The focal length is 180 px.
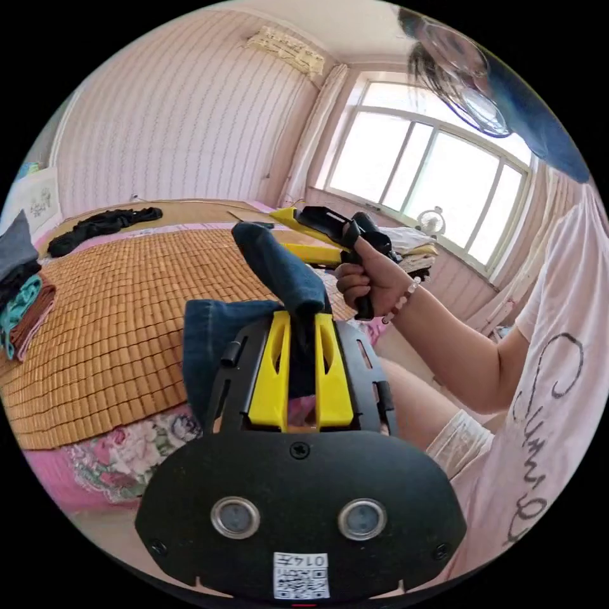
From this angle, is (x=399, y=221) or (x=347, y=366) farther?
(x=399, y=221)

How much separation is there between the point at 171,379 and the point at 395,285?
419mm

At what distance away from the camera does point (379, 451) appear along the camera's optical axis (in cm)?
4.4

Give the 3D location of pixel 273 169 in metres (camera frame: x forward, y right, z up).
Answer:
(1.895, -0.433, 1.841)

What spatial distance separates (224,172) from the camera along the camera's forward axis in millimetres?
1542

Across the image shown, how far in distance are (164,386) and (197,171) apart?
2.13 meters

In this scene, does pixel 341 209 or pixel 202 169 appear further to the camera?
pixel 341 209

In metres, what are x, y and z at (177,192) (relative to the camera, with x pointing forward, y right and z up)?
(1.337, -1.358, 1.239)

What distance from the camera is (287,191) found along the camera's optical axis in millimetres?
2070

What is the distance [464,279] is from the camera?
133.7 centimetres

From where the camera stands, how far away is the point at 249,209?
1.60 metres

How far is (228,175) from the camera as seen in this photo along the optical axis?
62.82 inches

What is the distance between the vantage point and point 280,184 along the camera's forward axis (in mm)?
2119

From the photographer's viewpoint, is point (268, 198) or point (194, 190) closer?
point (194, 190)

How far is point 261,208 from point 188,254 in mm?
1435

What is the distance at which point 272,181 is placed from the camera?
6.619ft

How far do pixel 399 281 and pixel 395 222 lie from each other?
1894mm
